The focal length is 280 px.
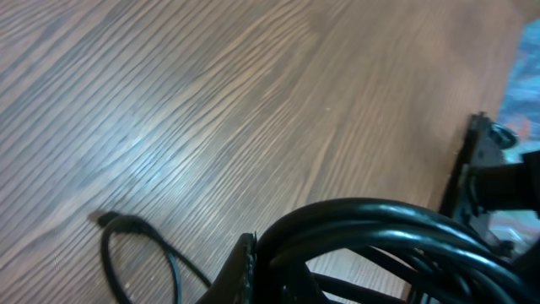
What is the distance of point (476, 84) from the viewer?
514mm

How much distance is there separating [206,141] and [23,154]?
0.484 ft

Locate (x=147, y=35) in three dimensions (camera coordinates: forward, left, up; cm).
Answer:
(27.9, 12.7, 11.9)

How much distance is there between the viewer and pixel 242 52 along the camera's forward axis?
32.0 centimetres

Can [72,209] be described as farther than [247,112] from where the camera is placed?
No

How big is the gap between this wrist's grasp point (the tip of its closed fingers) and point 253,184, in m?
0.20

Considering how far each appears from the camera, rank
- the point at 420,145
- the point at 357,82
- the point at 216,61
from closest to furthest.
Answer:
the point at 216,61 → the point at 357,82 → the point at 420,145

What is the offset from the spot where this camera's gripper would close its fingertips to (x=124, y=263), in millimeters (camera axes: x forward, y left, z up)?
(135, 123, -60)

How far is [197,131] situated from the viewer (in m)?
0.28

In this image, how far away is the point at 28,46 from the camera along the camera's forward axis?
235mm

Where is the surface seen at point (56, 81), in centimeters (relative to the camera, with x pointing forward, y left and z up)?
(23.8, 18.8, 6.2)

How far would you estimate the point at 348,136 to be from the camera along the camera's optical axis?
0.36m

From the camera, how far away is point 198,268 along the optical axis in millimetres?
253

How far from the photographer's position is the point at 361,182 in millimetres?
352

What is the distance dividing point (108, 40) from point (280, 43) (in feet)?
0.63

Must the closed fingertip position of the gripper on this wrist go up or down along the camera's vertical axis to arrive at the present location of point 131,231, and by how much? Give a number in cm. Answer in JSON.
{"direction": "down", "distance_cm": 3.5}

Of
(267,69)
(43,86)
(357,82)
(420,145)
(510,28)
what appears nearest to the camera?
(43,86)

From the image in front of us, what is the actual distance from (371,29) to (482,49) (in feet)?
0.99

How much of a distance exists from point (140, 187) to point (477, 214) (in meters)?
0.43

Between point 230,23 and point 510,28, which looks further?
point 510,28

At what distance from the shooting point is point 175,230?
251 millimetres

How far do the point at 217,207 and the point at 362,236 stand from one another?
0.698 ft

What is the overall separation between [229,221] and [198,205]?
0.03 m

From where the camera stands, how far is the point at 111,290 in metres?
0.22

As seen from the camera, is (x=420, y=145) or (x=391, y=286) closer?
(x=391, y=286)

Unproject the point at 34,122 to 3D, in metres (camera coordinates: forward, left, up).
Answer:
(0.225, 0.196, 0.025)

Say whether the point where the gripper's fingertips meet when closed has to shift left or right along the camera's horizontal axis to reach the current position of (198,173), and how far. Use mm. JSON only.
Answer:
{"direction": "left", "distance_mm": 70}
